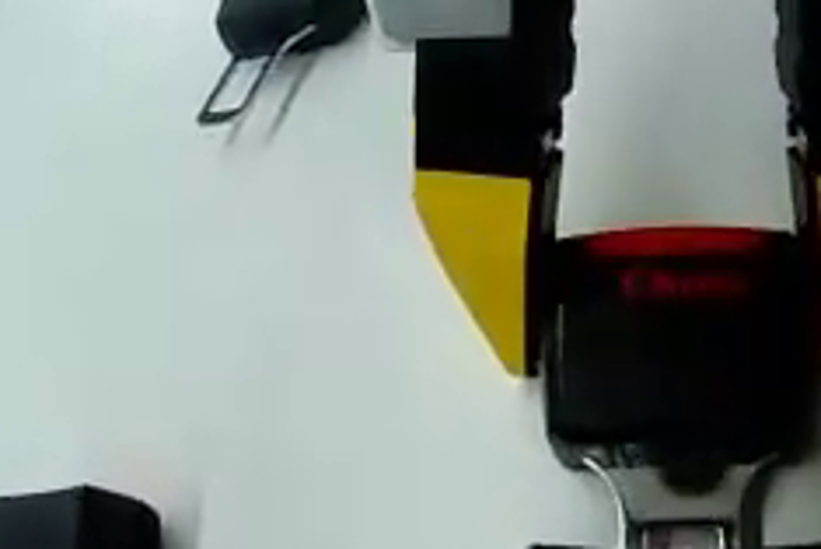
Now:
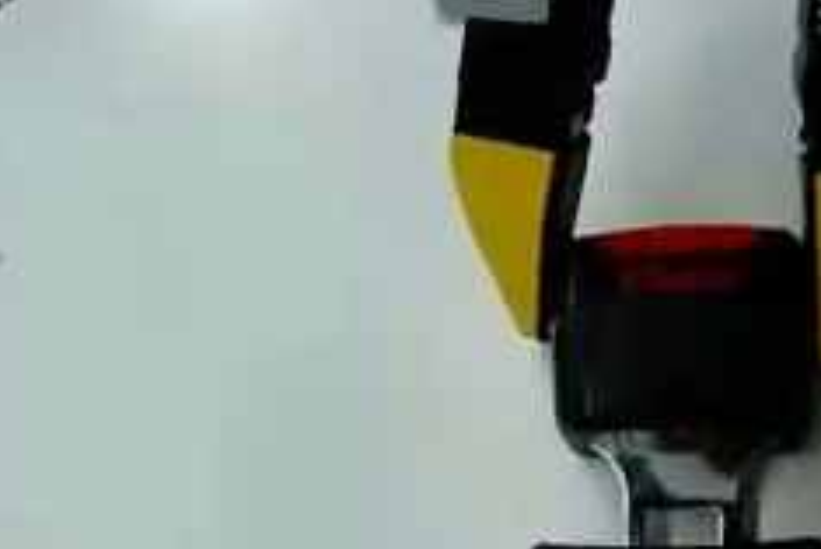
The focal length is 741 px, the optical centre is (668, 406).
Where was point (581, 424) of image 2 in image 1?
moved
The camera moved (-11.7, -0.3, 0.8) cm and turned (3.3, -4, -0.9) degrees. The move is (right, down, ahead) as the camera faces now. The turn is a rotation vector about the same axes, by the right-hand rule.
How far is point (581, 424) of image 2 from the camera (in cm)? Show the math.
Match in image 1: it moved, so can't triangulate
Estimated depth ≈ 13.9 cm
